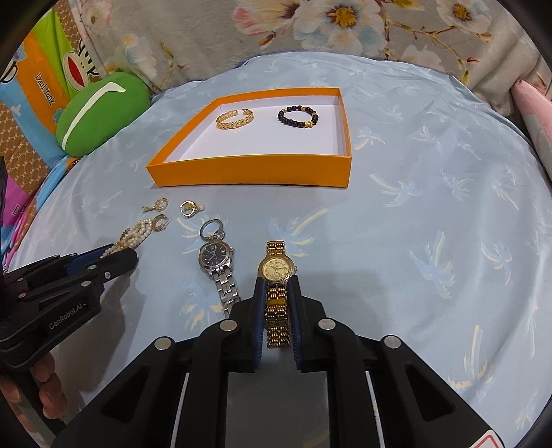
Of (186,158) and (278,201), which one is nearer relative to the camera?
(278,201)

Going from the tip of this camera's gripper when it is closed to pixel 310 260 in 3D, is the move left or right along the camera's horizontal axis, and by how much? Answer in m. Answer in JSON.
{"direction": "right", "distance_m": 0.021}

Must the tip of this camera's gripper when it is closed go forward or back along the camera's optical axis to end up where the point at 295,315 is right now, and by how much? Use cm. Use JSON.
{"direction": "back", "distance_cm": 4.6}

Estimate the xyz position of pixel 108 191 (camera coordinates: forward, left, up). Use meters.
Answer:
(0.247, 0.257, 0.063)

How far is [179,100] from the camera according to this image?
40.7cm

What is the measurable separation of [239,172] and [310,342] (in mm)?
152

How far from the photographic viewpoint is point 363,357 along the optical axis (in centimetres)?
6.2

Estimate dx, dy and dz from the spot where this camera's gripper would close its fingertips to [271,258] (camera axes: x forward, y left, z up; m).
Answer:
(0.003, 0.005, 0.020)

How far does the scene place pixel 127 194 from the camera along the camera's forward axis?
22.7 centimetres

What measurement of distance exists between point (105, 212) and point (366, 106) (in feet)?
1.345

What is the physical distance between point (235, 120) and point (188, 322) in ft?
0.956

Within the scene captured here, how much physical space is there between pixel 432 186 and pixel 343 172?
96 millimetres

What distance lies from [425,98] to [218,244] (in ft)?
1.353

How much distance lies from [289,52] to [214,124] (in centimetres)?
32.0

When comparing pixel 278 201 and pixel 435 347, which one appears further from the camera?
pixel 278 201

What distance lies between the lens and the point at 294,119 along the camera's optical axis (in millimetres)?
270

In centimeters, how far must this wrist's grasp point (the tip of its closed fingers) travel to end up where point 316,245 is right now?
4.0

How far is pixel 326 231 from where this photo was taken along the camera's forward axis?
0.151 meters

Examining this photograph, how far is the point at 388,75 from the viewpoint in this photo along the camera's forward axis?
1.009 feet

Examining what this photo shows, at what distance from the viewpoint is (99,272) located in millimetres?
106

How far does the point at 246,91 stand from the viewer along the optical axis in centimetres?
37.8

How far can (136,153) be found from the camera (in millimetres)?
305

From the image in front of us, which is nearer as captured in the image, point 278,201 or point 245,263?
point 245,263

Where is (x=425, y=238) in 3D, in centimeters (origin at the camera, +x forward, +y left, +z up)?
(13.3, -11.1, -0.5)

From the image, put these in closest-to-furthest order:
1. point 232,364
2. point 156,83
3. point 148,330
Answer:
1. point 232,364
2. point 148,330
3. point 156,83

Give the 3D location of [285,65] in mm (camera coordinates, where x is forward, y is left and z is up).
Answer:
(366, -19, 366)

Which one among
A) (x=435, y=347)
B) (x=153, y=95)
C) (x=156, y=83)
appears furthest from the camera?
(x=153, y=95)
